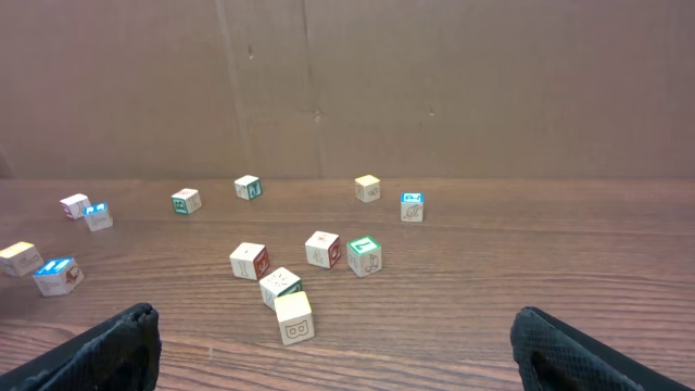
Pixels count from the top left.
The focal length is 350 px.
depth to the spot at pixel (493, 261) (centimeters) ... 39.8
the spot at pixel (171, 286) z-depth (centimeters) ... 40.2
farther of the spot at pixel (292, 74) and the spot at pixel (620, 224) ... spot at pixel (292, 74)
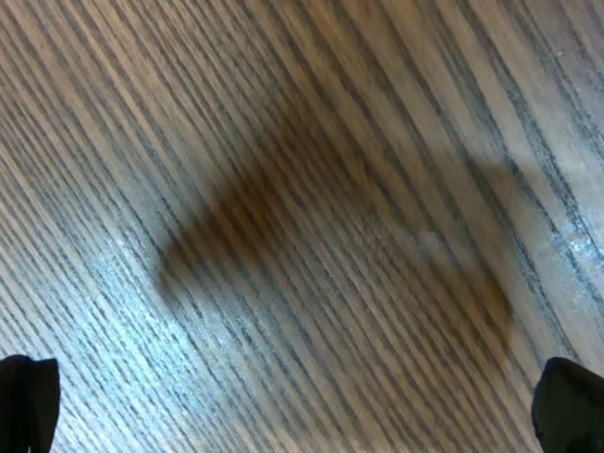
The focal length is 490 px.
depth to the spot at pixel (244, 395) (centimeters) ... 12.5
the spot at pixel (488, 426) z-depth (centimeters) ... 12.0
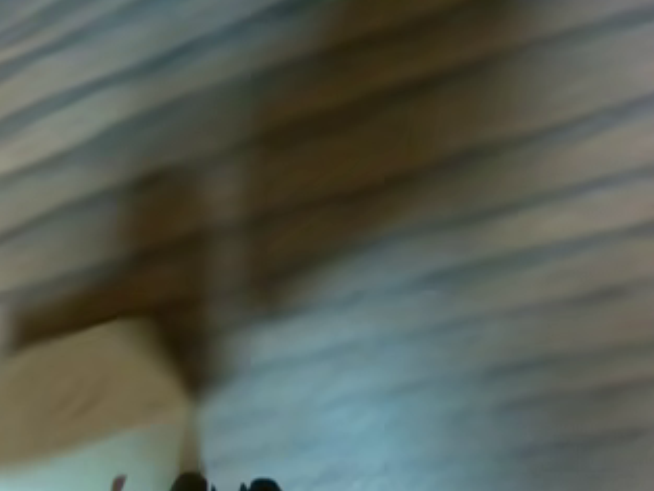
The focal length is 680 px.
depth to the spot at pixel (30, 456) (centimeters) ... 10.2
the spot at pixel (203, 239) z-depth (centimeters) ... 10.6
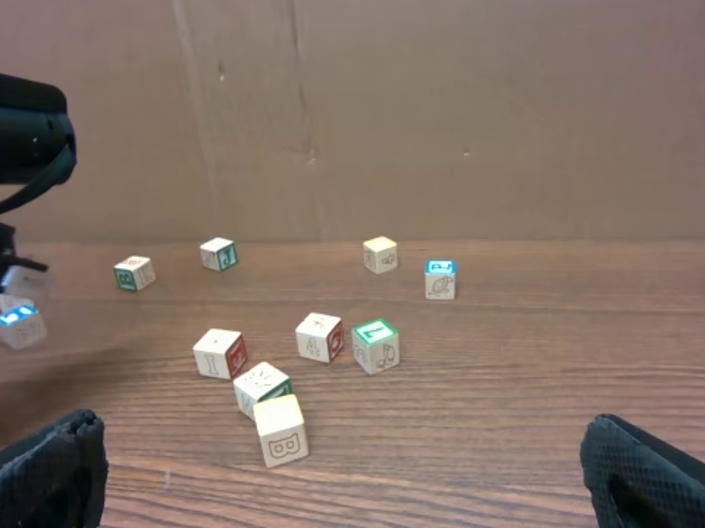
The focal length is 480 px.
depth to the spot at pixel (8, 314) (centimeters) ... 46.5
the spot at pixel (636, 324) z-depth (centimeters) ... 42.2
